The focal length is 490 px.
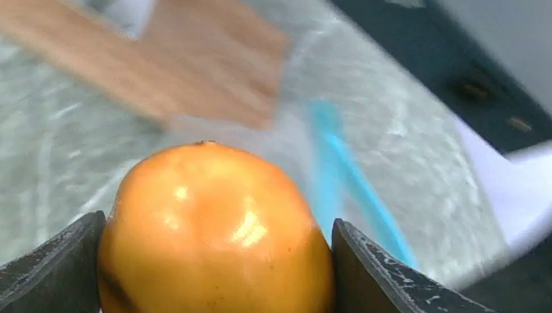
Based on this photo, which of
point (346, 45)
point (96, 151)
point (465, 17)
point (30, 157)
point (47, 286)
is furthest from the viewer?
point (346, 45)

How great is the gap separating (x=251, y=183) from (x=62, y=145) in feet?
1.048

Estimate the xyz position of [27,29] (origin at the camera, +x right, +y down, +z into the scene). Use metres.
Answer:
(-0.208, -0.107, 0.400)

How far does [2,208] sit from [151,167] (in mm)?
277

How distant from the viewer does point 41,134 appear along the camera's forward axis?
38.6 cm

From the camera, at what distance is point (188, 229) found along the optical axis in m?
0.113

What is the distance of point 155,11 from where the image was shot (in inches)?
19.81

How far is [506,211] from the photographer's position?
33.75 inches

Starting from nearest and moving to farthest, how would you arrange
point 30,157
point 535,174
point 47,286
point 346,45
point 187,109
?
point 47,286, point 30,157, point 187,109, point 346,45, point 535,174

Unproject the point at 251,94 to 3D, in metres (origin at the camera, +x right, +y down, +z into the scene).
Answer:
(-0.028, -0.069, 0.551)

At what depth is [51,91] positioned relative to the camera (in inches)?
15.95

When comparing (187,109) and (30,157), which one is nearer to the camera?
(30,157)

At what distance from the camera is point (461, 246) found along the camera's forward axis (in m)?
0.745

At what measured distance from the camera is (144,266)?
112mm

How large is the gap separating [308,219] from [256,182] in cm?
1.8

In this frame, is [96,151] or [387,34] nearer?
[387,34]

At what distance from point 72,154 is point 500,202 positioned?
2.387 ft

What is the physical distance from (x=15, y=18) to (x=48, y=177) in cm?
13.8

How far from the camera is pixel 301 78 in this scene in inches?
25.58

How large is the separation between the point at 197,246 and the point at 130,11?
1.378 ft

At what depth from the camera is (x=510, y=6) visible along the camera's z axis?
28.2 centimetres

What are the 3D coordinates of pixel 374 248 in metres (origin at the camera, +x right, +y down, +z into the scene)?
(0.023, 0.022, 0.117)
